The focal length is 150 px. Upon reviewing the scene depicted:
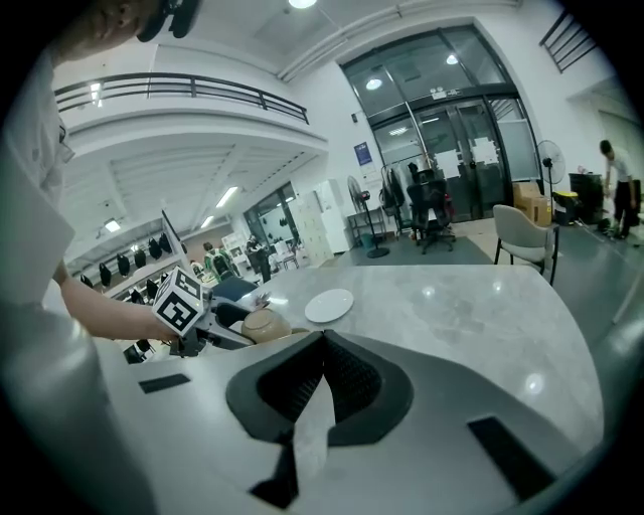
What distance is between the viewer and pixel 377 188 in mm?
2983

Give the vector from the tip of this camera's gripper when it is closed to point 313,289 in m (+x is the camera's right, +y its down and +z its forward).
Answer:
(-0.035, 0.080, 0.499)

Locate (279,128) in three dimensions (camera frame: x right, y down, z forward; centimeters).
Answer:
(-73.2, -210.3, 200.2)

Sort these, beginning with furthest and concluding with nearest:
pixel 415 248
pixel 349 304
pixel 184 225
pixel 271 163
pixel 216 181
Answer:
pixel 184 225 > pixel 271 163 > pixel 216 181 > pixel 415 248 > pixel 349 304

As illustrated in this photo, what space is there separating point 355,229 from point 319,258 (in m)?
1.168

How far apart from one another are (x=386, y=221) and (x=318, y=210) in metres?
1.572

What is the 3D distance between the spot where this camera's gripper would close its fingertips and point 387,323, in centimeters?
27.6

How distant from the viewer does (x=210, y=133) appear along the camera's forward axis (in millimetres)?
1218

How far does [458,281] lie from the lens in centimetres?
33.0

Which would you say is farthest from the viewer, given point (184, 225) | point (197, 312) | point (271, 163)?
point (184, 225)

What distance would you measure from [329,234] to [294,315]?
313.5 centimetres

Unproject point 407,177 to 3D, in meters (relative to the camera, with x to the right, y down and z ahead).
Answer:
(1.571, -1.492, 2.476)

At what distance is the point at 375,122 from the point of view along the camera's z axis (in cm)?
254.3

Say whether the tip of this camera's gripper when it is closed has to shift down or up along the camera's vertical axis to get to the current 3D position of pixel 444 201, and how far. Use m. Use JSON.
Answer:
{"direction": "up", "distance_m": 0.791}

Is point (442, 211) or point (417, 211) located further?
point (417, 211)

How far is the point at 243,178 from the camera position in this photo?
10.979 ft

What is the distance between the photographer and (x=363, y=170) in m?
2.968

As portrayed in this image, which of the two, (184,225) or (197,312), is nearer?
(197,312)

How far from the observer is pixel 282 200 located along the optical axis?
4.256 m

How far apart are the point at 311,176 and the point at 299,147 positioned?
1.095 meters

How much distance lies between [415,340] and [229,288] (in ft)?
3.564

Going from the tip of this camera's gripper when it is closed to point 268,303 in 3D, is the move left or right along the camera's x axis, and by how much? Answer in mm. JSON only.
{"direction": "left", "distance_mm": 190}

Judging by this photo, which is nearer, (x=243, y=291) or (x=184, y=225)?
(x=243, y=291)

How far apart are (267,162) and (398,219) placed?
3.325 metres

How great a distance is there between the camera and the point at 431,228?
1.861 m

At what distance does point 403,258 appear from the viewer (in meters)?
2.161

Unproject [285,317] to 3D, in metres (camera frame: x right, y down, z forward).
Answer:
(-0.129, 0.204, 0.479)
